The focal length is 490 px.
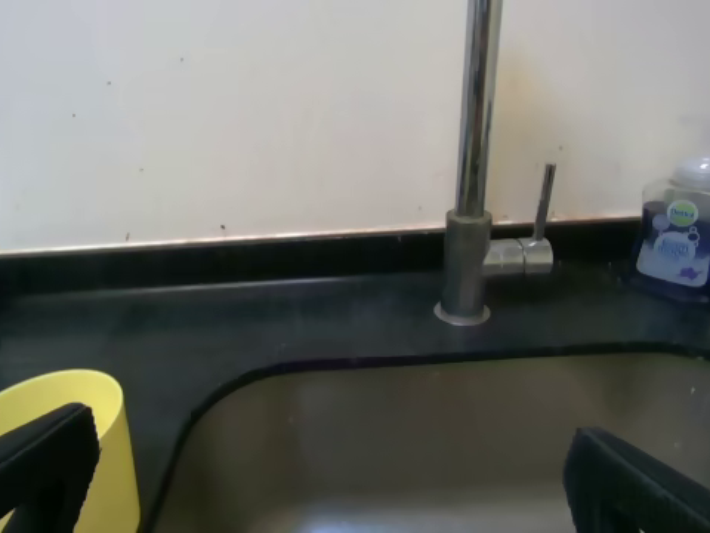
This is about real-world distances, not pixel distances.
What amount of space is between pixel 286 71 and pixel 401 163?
0.458 ft

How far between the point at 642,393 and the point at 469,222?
0.20 m

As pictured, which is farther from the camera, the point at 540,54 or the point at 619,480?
the point at 540,54

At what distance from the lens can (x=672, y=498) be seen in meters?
0.07

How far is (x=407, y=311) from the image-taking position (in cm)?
44.1

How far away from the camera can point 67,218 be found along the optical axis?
0.48 meters

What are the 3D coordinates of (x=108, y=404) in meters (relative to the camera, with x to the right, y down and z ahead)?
(-0.127, 0.071, 0.242)

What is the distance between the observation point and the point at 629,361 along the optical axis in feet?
1.31

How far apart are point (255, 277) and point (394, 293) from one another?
0.14 m

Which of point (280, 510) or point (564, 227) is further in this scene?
point (564, 227)

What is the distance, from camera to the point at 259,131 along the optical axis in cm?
46.1

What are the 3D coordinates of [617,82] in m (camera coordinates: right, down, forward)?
(0.249, -0.175, 0.473)

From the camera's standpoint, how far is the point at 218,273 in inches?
19.51

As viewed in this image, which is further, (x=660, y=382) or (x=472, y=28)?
(x=660, y=382)

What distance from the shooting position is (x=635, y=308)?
0.44m

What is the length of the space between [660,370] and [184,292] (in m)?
0.43

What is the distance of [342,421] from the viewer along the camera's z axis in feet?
1.30

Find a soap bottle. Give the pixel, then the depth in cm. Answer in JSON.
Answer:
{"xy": [688, 239], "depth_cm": 43.0}
